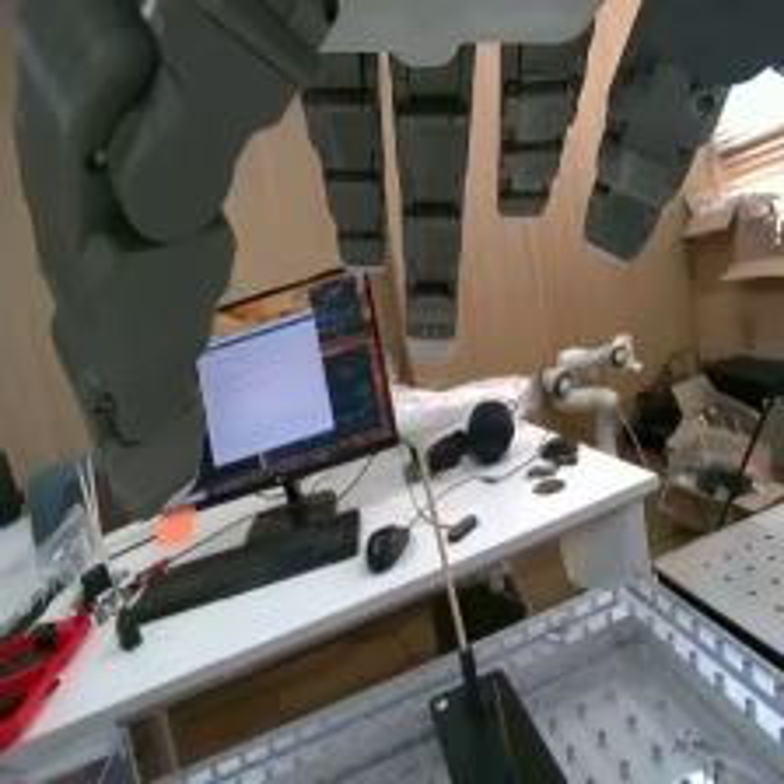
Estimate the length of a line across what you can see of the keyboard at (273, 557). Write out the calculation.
Physical span ≈ 42.9 cm
Edges: (139, 600), (359, 531)
Span in the image = sqrt((359 - 139)^2 + (600 - 531)^2) = 231 px
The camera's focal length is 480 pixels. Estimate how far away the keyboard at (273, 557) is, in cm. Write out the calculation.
Distance from the camera = focal length * physical span / span in the image = 480 * 42.9 / 231 = 89.1 cm
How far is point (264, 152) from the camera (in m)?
2.657
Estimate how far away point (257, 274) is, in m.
2.681
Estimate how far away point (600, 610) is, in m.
0.454
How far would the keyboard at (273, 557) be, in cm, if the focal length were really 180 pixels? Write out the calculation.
Distance from the camera = focal length * physical span / span in the image = 180 * 42.9 / 231 = 33.4 cm
